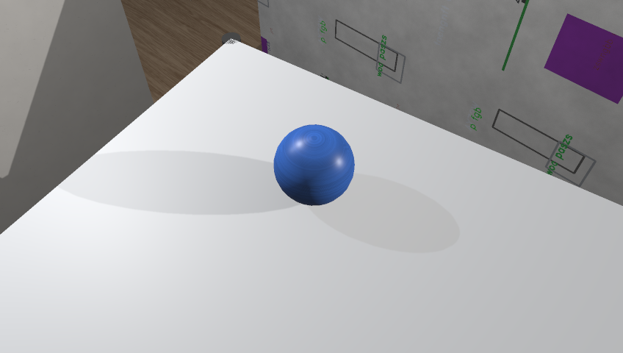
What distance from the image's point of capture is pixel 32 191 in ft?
4.003

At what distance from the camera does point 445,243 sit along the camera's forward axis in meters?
0.260

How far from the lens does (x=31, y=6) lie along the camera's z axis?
987 millimetres

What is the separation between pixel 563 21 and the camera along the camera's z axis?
65.0cm

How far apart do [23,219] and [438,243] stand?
20.6 cm

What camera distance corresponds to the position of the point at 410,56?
865 mm

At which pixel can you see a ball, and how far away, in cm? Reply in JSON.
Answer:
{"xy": [314, 165], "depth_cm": 24.5}

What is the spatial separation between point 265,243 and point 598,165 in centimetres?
63.3

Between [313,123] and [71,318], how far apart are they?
159 mm

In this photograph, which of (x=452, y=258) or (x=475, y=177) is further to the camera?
(x=475, y=177)

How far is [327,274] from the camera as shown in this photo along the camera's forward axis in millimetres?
250

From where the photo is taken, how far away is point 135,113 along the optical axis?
132.5 cm

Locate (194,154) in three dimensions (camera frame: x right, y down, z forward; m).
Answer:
(-0.064, -0.012, 0.296)

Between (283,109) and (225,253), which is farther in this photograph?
(283,109)

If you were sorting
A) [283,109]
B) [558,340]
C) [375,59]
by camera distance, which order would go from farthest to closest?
1. [375,59]
2. [283,109]
3. [558,340]

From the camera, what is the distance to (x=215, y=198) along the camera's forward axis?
27.7 cm

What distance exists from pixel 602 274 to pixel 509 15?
0.528 metres

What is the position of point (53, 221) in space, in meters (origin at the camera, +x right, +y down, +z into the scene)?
(-0.129, 0.023, 0.269)
